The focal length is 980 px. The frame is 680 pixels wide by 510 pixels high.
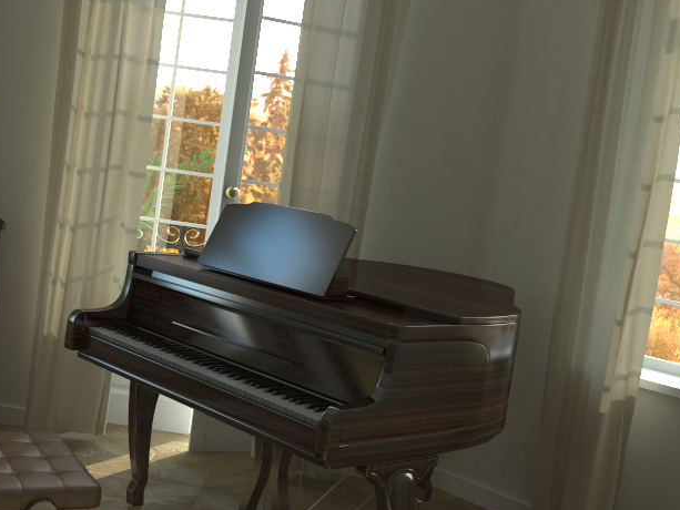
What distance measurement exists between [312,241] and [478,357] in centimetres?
70

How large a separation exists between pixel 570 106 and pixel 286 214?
190 cm

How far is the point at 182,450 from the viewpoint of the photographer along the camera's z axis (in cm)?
528

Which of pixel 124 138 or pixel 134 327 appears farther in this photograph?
pixel 124 138

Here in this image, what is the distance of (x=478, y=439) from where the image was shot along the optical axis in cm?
336

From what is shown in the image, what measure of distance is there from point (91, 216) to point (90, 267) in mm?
266

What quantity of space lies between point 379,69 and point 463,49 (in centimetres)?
50

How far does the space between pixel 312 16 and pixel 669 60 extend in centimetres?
173

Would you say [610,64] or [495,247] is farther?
[495,247]

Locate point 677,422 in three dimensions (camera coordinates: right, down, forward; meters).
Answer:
(1.48, 0.74, 4.42)

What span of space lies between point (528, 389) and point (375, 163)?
4.56ft

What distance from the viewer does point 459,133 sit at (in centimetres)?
516

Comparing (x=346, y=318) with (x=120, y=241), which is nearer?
(x=346, y=318)

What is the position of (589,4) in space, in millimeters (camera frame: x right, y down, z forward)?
(1202, -1208, 4801)

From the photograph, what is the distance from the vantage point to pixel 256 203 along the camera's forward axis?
3741 mm

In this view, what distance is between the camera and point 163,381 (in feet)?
11.4

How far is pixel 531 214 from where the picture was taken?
4.98m

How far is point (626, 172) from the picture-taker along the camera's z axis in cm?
439

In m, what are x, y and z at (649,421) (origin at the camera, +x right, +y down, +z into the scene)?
(1.38, 0.75, 4.51)

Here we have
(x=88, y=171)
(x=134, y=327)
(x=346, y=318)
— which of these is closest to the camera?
(x=346, y=318)

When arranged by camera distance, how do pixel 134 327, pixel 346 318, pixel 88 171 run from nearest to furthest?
1. pixel 346 318
2. pixel 134 327
3. pixel 88 171

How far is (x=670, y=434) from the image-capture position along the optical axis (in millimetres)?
4440

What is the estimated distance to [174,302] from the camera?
150 inches
